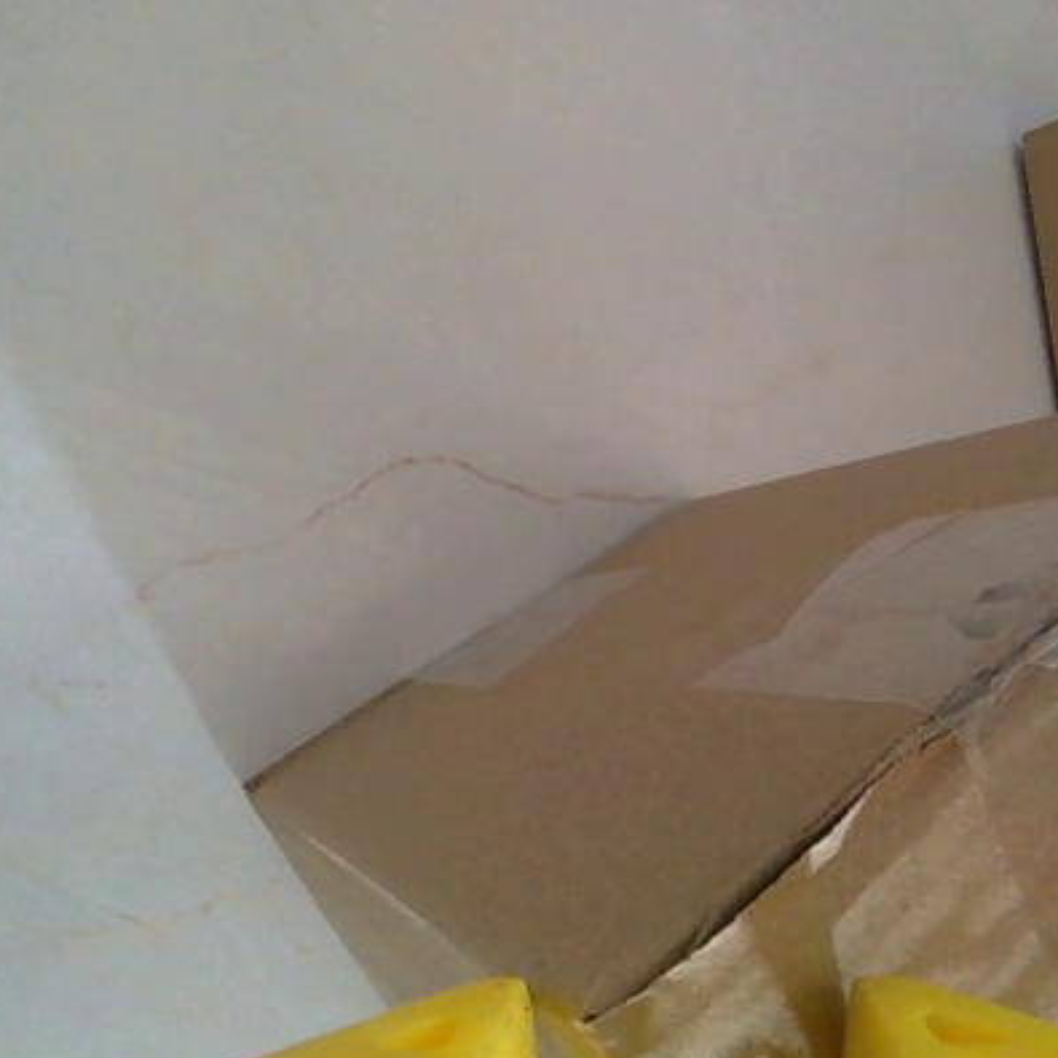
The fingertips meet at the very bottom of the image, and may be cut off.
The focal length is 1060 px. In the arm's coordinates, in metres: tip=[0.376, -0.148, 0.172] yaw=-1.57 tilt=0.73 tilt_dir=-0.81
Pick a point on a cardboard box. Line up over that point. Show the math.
Cardboard box: at (617, 778)
Going straight down, the gripper lands at: (688, 1033)
Gap right in the picture ≈ 0.010 m (measured in the arm's xy plane; from this camera angle, the point appears left of the landing spot)
Gap up in the picture ≈ 0.020 m
Picture right, in the arm's axes = (cos(yaw), sin(yaw)) = (cos(-1.57), sin(-1.57)) = (0.001, -1.000)
Picture up, in the arm's axes = (-sin(yaw), cos(yaw)) = (1.000, 0.001)
Move = gap right × picture right + gap up × picture up = 0.010 × (0.001, -1.000) + 0.020 × (1.000, 0.001) = (0.020, -0.010) m
New position = tip + move = (0.376, -0.148) + (0.020, -0.010) = (0.396, -0.158) m
Length of the move = √(0.020² + (-0.010)²) = 0.022 m
Lined up to begin with (within 0.02 m)? 0.022 ≥ 0.02, so no
